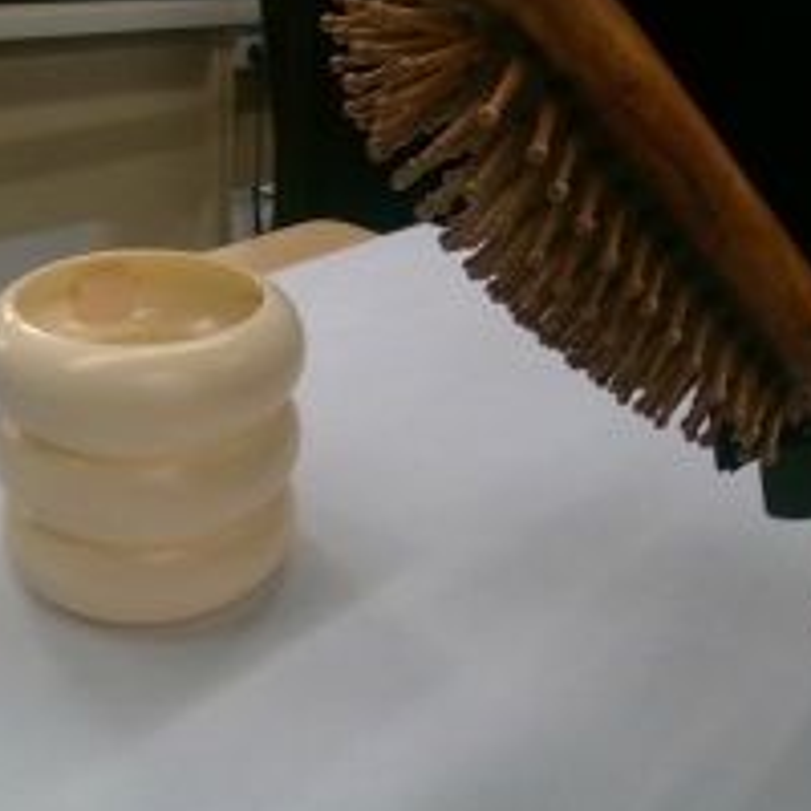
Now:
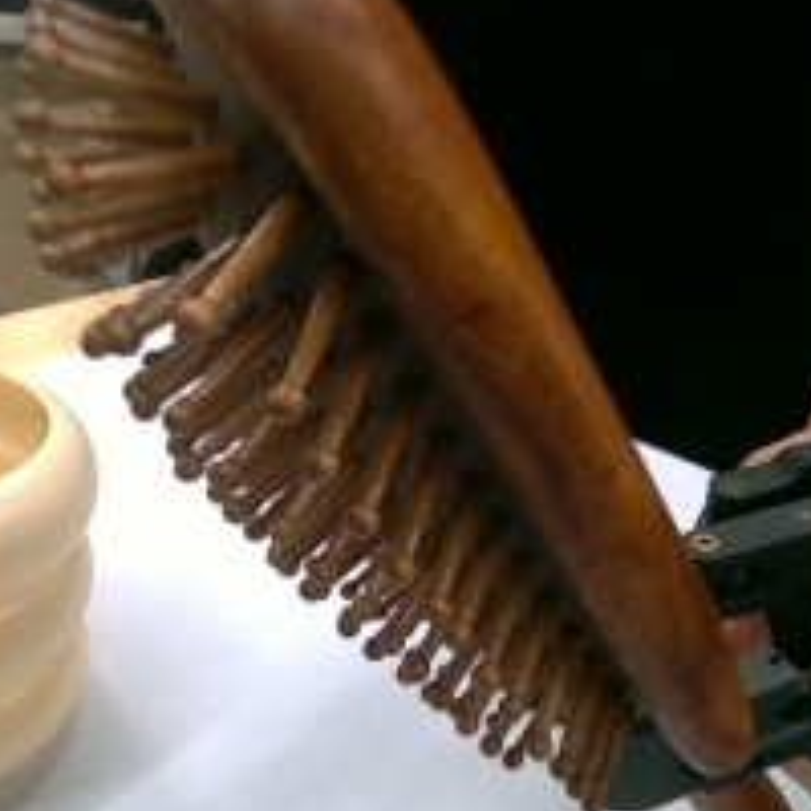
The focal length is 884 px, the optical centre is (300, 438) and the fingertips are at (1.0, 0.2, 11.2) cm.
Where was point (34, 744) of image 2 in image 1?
[258, 576]
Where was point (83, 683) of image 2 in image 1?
[293, 533]
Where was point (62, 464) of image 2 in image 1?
[273, 327]
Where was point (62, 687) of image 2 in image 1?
[279, 528]
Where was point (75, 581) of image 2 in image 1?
[286, 437]
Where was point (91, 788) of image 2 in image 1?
[307, 613]
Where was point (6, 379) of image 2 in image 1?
[220, 266]
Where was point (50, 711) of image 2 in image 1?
[270, 548]
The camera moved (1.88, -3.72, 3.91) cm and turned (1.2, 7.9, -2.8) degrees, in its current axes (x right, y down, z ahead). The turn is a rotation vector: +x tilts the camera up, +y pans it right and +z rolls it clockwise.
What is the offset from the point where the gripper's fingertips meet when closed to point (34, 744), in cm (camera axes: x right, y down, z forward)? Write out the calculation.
In image 1: (258, 576)
Lens distortion: small
Corrected for the turn = (258, 576) rotated by (-1.2, -7.9, 2.8) degrees = (127, 592)
Shift in y = 592 - 744 = -152 px
Pixels from centre = 592 - 438 = 154 px
Depth = (focal length * move down - pixels from centre * move ahead) / shift = (884 * (-3.72) - 154 * 3.91) / (-152) = (-3288.48 - 602.14) / (-152) = -3890.62 / (-152) = 25.6 cm
Right of the camera = (x - centre x) * depth / focal length = (34 - 300) * 25.6 / 884 = -7.7 cm
Down from the camera = (y - centre y) * depth / focal length = (744 - 438) * 25.6 / 884 = 8.9 cm
Offset = (right, down, depth) - fingertips = (-7.7, 8.9, 25.6) - (1.0, 0.2, 11.2) = (-8.7, 8.7, 14.4) cm
Between the fingers? no
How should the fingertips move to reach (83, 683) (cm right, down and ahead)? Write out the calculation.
In image 1: (293, 533)
Lens distortion: small
Corrected for the turn = (293, 533) rotated by (-1.2, -7.9, 2.8) degrees = (165, 549)
Shift in y = 549 - 683 = -134 px
Pixels from centre = 549 - 438 = 111 px
Depth = (focal length * move down - pixels from centre * move ahead) / shift = (884 * (-3.72) - 111 * 3.91) / (-134) = (-3288.48 - 434.01) / (-134) = -3722.49 / (-134) = 27.8 cm
Right of the camera = (x - centre x) * depth / focal length = (83 - 300) * 27.8 / 884 = -6.8 cm
Down from the camera = (y - centre y) * depth / focal length = (683 - 438) * 27.8 / 884 = 7.7 cm
Offset = (right, down, depth) - fingertips = (-6.8, 7.7, 27.8) - (1.0, 0.2, 11.2) = (-7.8, 7.5, 16.6) cm
Between the fingers? no
